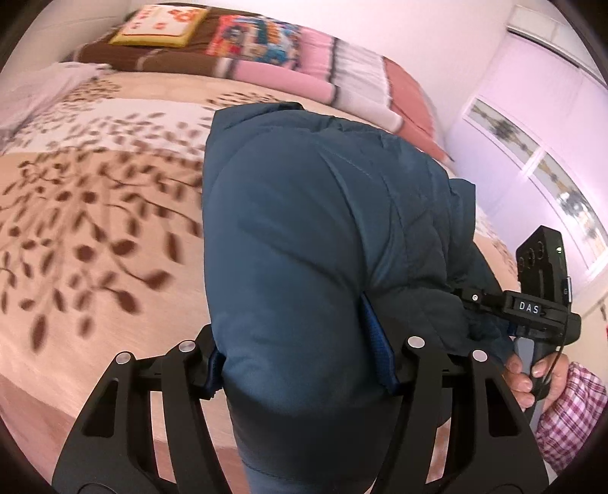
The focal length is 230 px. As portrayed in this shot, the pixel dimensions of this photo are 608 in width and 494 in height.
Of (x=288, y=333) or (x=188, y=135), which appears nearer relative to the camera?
(x=288, y=333)

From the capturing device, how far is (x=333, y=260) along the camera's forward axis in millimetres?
106

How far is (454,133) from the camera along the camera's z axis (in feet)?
5.081

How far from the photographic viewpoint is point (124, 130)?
0.905ft

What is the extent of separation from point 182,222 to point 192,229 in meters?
0.015

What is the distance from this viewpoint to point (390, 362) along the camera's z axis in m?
0.071

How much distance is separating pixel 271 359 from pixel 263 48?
967mm

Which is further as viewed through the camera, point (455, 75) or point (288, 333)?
point (455, 75)

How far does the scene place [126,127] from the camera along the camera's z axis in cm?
28.2

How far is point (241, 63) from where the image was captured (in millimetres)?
597

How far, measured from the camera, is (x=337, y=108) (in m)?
0.775

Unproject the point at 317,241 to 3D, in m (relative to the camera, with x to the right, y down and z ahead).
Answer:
(0.008, -0.001, 0.107)

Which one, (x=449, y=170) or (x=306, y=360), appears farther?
(x=449, y=170)

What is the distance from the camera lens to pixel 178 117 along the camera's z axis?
35.7 centimetres

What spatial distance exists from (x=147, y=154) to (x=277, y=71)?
2.065ft

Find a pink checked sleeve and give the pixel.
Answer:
[570, 414]

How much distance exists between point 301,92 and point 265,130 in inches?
28.01

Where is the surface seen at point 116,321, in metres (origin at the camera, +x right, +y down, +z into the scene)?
(-0.149, 0.064, 0.137)
